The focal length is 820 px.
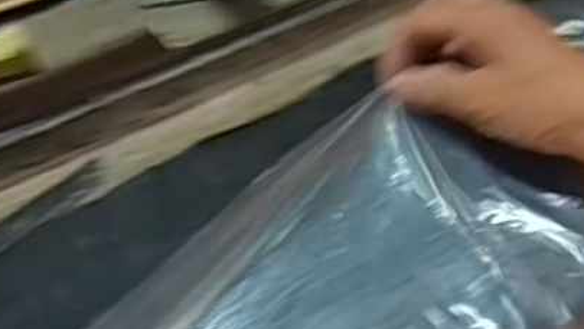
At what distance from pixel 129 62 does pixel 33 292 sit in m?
0.142

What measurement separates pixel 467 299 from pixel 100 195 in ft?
0.633

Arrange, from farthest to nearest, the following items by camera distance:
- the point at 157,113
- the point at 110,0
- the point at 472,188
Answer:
the point at 110,0
the point at 157,113
the point at 472,188

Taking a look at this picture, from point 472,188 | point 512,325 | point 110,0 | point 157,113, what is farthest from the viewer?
point 110,0

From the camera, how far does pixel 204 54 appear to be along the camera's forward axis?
0.471m

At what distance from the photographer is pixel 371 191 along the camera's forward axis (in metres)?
0.411

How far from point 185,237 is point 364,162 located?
3.83 inches

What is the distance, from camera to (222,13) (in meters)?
0.505

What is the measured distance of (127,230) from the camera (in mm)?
415

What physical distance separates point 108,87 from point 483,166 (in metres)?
0.206

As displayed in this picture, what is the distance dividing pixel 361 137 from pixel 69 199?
5.96 inches

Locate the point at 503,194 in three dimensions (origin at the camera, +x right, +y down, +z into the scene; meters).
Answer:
(0.107, 0.015, 0.406)

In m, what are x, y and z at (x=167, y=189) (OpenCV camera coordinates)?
(-0.062, 0.013, 0.426)

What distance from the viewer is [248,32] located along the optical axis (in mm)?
485

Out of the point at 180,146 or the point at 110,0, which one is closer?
the point at 180,146

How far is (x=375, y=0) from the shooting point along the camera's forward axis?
0.490m

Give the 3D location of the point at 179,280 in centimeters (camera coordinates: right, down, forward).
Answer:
(-5.2, 5.5, 39.4)

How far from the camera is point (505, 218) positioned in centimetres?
39.4

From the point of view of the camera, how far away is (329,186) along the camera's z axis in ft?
1.369

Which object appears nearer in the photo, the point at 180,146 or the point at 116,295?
the point at 116,295

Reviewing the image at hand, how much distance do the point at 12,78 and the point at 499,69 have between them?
26.0 centimetres

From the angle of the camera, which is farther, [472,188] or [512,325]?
[472,188]

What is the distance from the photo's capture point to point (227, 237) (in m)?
0.406
